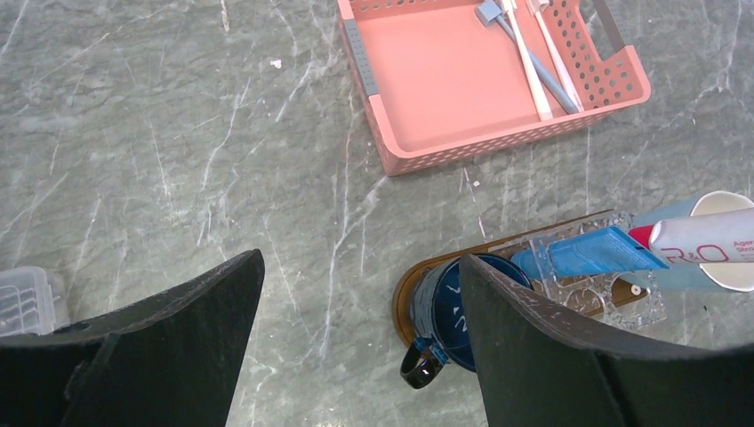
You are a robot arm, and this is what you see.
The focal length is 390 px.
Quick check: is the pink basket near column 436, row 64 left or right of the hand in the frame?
Right.

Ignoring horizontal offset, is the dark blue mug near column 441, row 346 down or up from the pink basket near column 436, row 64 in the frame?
Down.

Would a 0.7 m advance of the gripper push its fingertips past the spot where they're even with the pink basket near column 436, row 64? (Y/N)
Y.

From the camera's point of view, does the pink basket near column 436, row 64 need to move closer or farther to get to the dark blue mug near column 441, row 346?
Closer.

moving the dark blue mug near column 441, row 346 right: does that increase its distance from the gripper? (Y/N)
Y.

